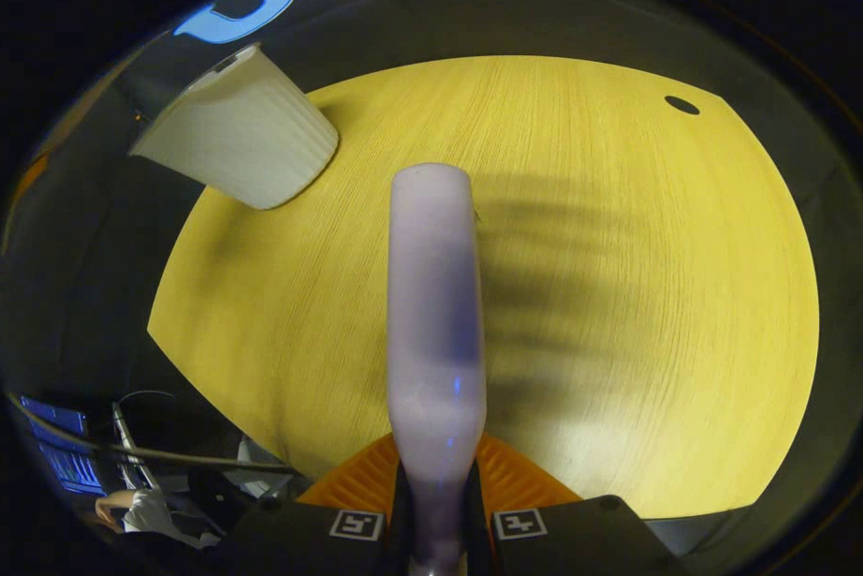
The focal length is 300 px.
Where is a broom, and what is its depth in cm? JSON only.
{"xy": [433, 318], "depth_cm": 9.4}
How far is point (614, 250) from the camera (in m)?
0.142
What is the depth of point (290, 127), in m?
0.169
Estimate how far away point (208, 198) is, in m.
0.324
